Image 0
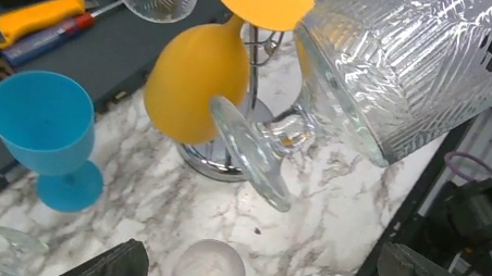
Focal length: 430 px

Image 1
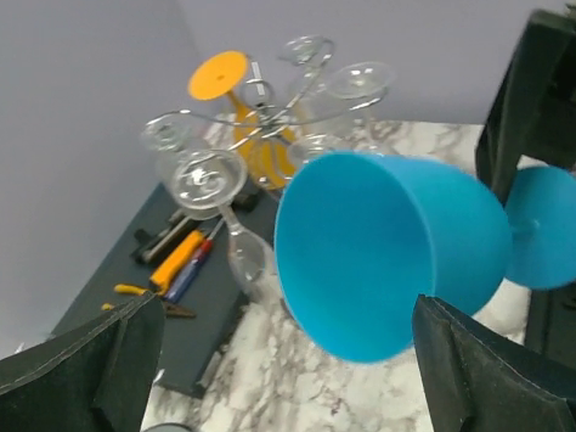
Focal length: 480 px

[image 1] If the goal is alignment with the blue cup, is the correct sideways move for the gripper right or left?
right
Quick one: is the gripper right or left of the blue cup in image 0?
right
